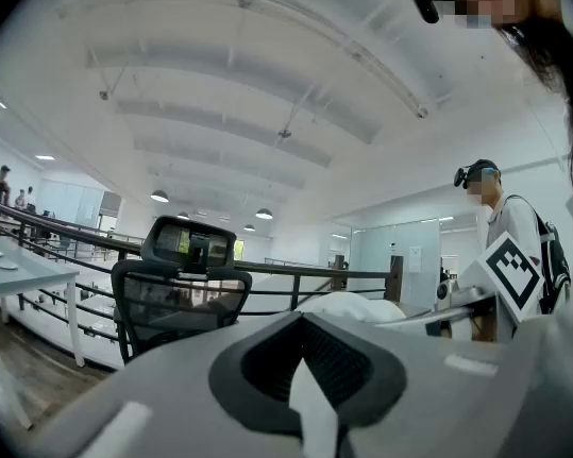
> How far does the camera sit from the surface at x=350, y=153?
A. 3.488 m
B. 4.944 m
A.
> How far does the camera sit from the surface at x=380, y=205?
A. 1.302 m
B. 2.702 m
B.
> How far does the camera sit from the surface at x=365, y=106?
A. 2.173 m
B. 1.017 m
A.
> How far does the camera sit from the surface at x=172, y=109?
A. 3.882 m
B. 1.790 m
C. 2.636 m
C.
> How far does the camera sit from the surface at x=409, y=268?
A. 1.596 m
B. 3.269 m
B.
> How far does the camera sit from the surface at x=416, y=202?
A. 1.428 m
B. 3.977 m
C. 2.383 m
C.
